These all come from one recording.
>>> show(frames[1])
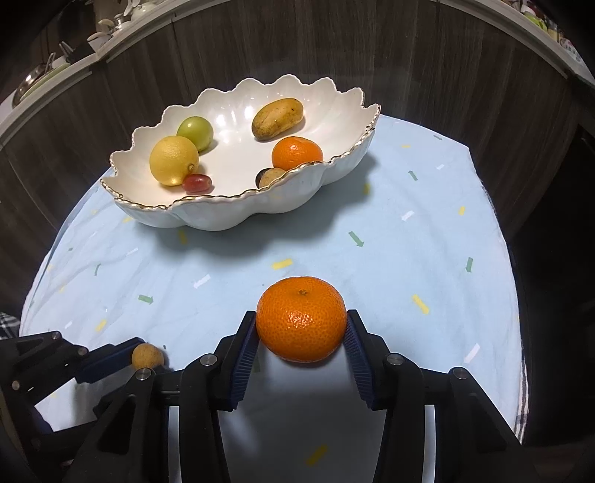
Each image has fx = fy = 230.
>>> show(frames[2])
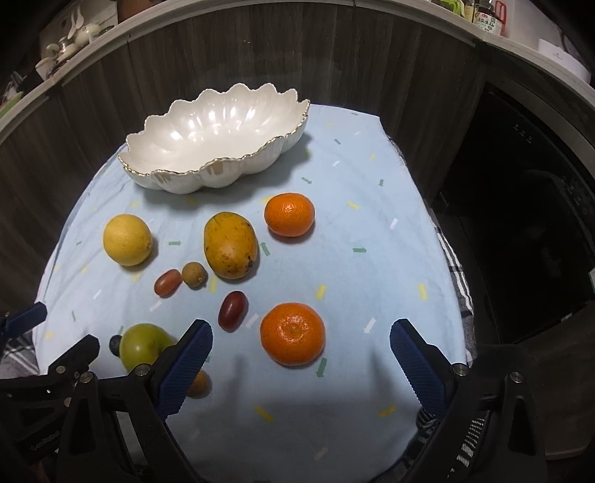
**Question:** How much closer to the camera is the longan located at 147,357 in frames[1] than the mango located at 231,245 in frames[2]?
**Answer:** 0.073 m.

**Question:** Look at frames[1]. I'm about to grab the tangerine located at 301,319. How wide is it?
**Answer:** 0.044 m.

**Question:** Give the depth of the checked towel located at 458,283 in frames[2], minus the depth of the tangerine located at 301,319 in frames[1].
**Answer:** 0.102 m.

